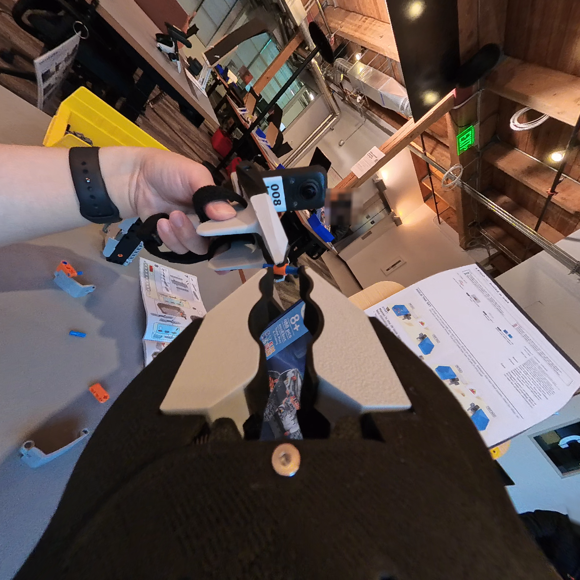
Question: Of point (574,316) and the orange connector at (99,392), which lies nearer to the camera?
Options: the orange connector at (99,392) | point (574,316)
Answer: the orange connector at (99,392)

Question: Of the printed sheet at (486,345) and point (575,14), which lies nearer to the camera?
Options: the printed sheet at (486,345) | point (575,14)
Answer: the printed sheet at (486,345)

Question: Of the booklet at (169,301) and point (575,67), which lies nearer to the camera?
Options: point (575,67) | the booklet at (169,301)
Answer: the booklet at (169,301)

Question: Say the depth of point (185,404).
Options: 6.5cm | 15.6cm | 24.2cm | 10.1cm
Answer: 6.5cm

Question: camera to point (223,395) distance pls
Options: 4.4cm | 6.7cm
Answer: 6.7cm

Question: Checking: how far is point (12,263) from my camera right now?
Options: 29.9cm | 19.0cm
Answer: 29.9cm

